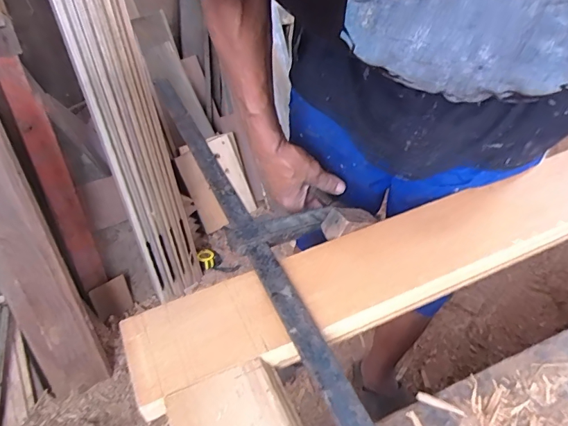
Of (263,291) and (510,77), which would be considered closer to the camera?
(510,77)

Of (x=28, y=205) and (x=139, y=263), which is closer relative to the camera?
(x=28, y=205)

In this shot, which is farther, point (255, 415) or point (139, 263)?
point (139, 263)

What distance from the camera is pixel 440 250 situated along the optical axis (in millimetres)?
472

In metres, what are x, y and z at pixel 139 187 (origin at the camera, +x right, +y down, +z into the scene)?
(-0.362, -0.063, 0.985)

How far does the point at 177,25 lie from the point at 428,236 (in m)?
1.274

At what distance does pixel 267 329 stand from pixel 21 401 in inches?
31.69

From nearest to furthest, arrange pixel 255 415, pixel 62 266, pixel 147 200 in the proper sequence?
pixel 255 415 → pixel 62 266 → pixel 147 200

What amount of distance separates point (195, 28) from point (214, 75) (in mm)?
174

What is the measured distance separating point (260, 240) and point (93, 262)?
2.694ft

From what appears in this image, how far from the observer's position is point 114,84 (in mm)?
872

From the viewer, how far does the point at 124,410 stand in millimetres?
895

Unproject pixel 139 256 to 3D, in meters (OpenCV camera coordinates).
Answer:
(-0.438, 0.131, 1.188)

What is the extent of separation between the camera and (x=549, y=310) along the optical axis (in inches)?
45.87

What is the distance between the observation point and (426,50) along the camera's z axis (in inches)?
11.63

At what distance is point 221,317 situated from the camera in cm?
41.8

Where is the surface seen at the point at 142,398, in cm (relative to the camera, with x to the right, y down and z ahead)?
(-12.8, 16.8, 35.6)

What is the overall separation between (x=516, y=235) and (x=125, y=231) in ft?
3.296

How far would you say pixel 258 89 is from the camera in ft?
1.557

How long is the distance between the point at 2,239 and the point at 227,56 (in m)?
0.604

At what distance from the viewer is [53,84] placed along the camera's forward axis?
4.059 ft

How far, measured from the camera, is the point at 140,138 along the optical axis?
0.965 m

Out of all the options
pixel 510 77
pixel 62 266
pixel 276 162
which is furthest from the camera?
pixel 62 266
